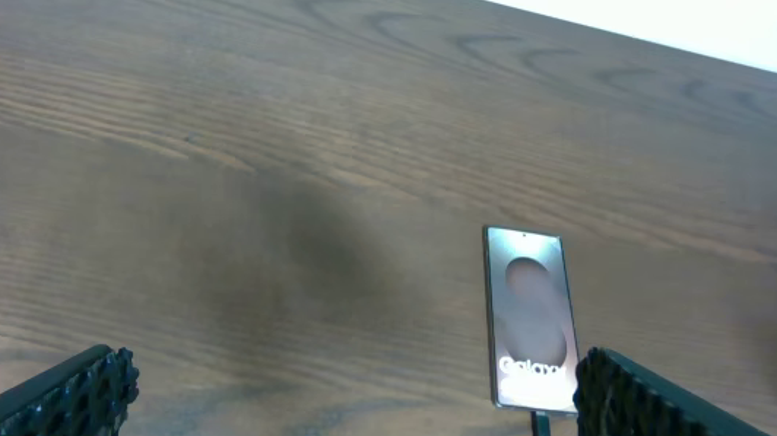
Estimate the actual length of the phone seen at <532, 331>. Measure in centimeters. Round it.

It's 16 centimeters long.

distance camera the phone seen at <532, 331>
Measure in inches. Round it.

Looks like 16 inches.

